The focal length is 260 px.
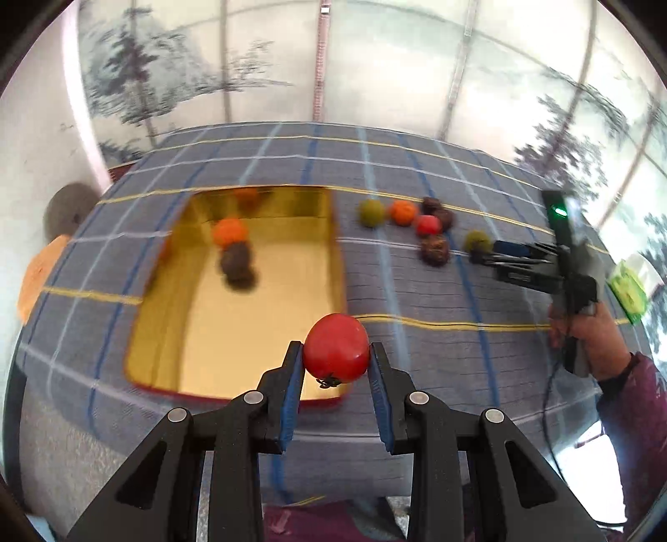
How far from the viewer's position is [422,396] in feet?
0.245

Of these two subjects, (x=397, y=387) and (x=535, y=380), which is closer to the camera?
(x=397, y=387)

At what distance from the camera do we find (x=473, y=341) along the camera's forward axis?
23.3 cm

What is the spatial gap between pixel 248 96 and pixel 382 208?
3.223 feet

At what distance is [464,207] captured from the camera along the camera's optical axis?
0.381 meters

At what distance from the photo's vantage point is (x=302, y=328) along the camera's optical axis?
0.761ft

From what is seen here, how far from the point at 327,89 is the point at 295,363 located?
37.73 inches

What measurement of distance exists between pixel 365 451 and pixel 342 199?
0.314 m

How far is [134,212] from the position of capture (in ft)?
1.058

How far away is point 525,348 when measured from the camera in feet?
0.751

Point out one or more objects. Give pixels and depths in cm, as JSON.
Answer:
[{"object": "red tomato", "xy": [336, 347], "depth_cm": 10.3}]

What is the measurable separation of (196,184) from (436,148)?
0.541 meters

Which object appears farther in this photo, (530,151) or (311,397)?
(530,151)

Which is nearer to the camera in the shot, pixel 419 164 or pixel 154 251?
pixel 154 251

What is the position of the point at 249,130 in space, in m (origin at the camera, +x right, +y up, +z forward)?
(-0.208, 0.372, 0.524)

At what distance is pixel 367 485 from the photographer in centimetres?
14.8

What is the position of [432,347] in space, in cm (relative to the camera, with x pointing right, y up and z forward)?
(9.3, -6.3, 22.6)

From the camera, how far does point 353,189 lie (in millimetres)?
376
